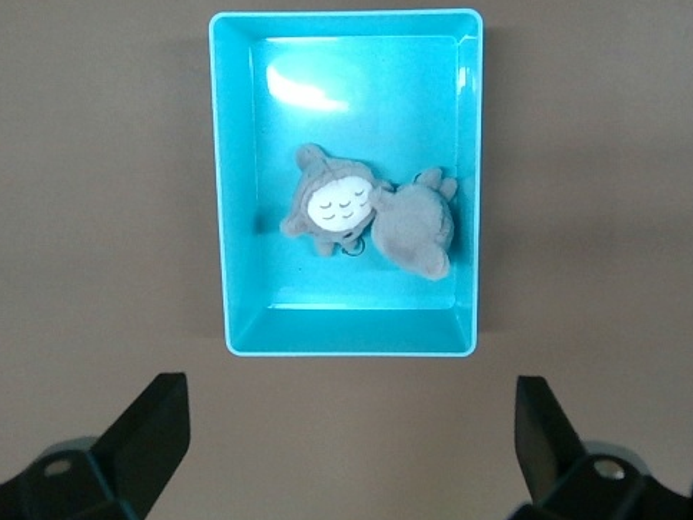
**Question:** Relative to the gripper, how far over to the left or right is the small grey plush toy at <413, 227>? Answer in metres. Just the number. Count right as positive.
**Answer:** 0.035

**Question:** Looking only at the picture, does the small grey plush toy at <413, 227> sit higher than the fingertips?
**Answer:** yes

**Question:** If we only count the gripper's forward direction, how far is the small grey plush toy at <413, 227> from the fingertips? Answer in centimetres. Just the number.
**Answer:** 37.9

